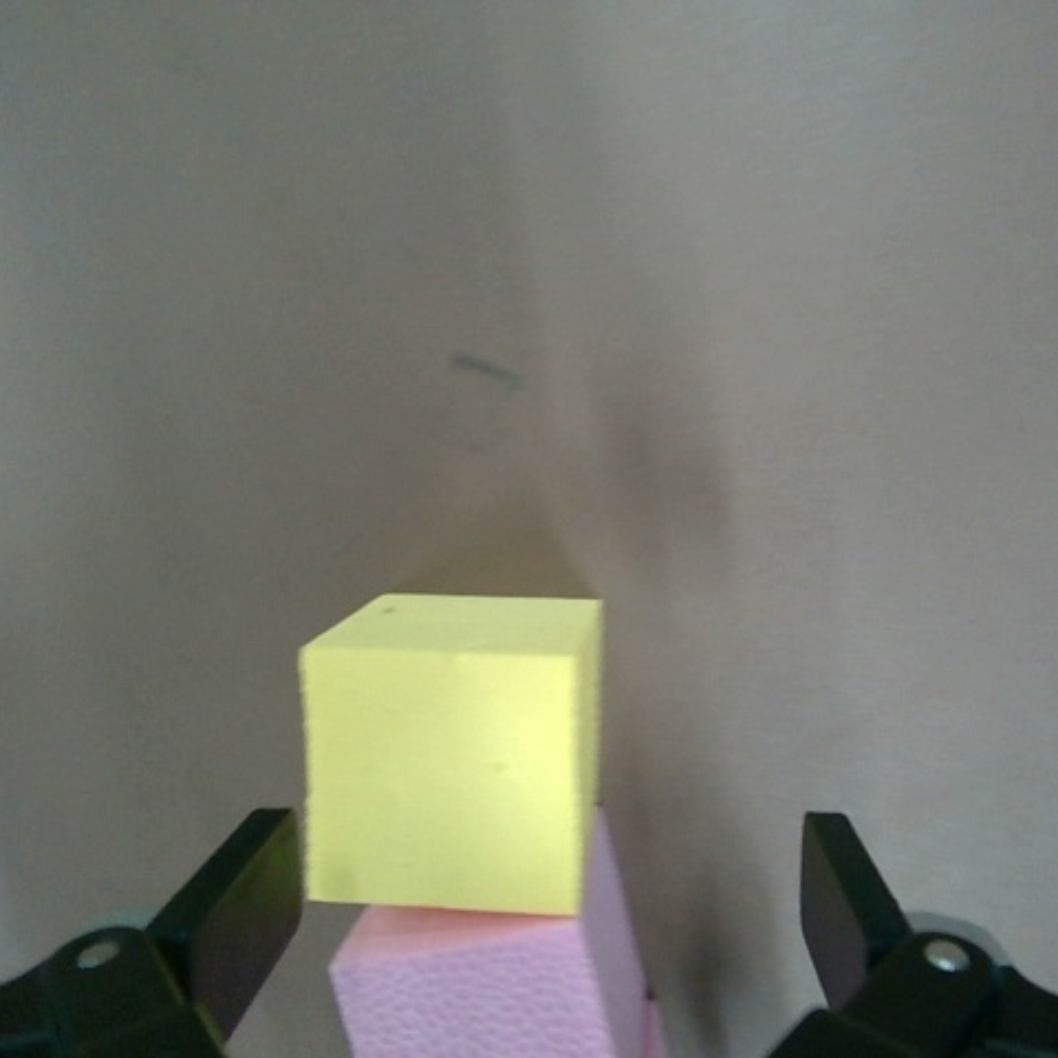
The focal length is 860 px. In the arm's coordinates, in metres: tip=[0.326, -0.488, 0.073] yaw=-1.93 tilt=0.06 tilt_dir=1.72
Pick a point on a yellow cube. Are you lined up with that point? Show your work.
Yellow cube: at (455, 752)
Spot straight below the gripper: (564, 805)
Gap right in the image ~ -0.024 m
Gap up in the image ~ 0.012 m
Image right, in the arm's axes = (cos(yaw), sin(yaw)) = (cos(-1.93), sin(-1.93)) = (-0.352, -0.936)
Image up, in the arm's axes = (-sin(yaw), cos(yaw)) = (0.936, -0.352)
Move = gap right * image right + gap up * image up = -0.024 * (-0.352, -0.936) + 0.012 * (0.936, -0.352) = (0.020, 0.018) m
New position = tip + move = (0.326, -0.488) + (0.020, 0.018) = (0.346, -0.470) m
Distance to move = sqrt(0.020**2 + 0.018**2) = 0.027 m
Lined up (within 0.02 m)? 0.027 >= 0.02, so no
